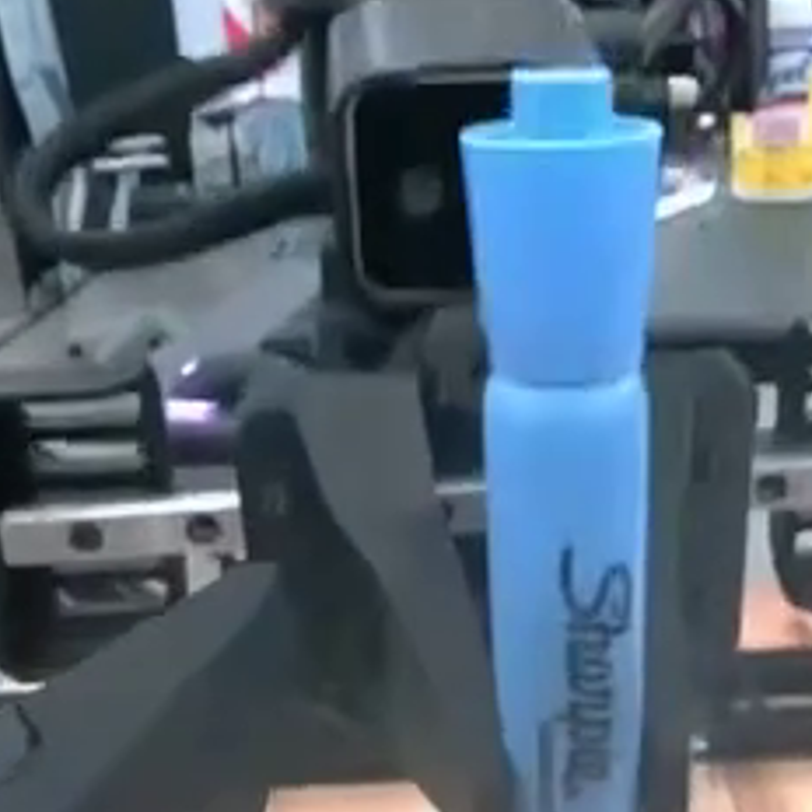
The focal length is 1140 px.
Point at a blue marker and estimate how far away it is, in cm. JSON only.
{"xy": [561, 162], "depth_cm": 10.2}
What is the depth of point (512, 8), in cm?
20.6
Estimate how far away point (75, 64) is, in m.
4.454
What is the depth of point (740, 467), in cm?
18.7
